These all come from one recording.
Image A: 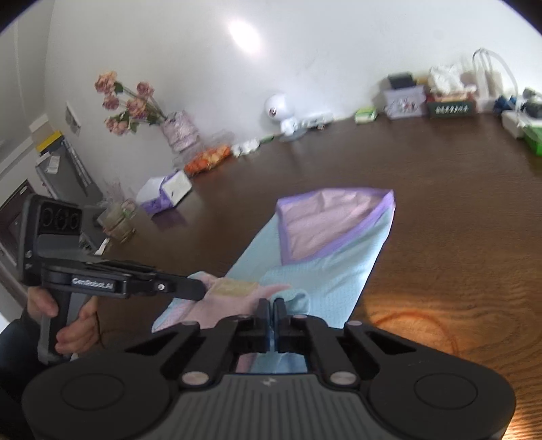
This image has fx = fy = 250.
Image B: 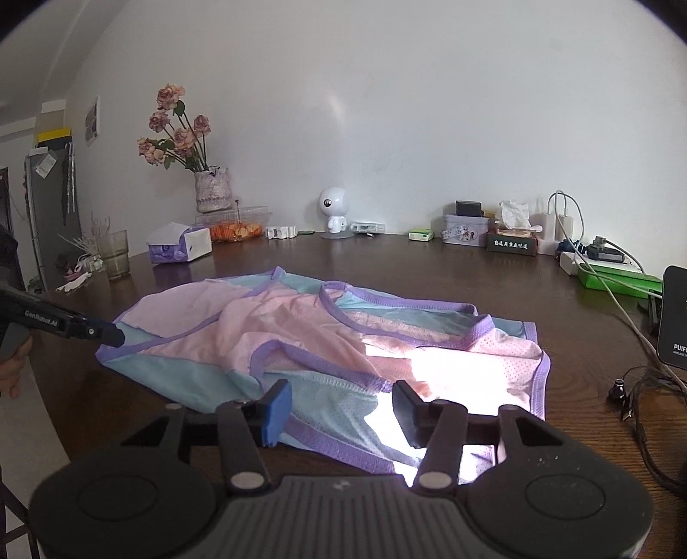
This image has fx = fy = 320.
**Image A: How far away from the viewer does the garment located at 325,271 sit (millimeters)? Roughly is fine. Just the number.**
217

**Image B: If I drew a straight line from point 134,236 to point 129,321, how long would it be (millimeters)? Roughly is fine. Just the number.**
1668

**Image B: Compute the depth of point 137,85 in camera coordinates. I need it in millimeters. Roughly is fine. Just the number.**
1140

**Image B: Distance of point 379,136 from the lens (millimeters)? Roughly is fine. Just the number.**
726

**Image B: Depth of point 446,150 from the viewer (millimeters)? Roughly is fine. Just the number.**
661

